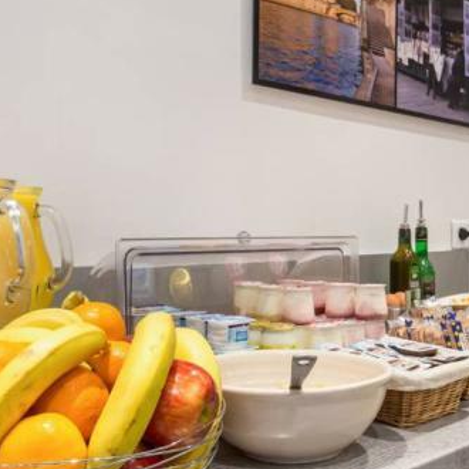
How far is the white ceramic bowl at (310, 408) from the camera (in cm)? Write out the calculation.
Edge pixels: (220, 376), (391, 376)
Actual size ≈ 19.8 cm
Size in pixels = 391 - 220 = 171 px
Focal length ≈ 680 px
Distance = focal length × actual size / size in pixels = 680 × 19.8 / 171 = 78.7 cm
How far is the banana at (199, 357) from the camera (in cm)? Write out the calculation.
Edge pixels: (176, 328), (221, 394)
Actual size ≈ 9.1 cm
Size in pixels = √((221 - 176)² + (394 - 328)²) = 80 px
Distance = focal length × actual size / size in pixels = 680 × 9.1 / 80 = 77.3 cm
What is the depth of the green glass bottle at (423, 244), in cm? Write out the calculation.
Edge pixels: (418, 201), (431, 297)
Actual size ≈ 25.5 cm
Size in pixels = √((431 - 418)² + (297 - 201)²) = 97 px
Distance = focal length × actual size / size in pixels = 680 × 25.5 / 97 = 178.8 cm
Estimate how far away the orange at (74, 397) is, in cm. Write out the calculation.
Edge pixels: (30, 412), (108, 389)
Actual size ≈ 7.8 cm
Size in pixels = √((108 - 30)² + (412 - 389)²) = 81 px
Distance = focal length × actual size / size in pixels = 680 × 7.8 / 81 = 65.5 cm
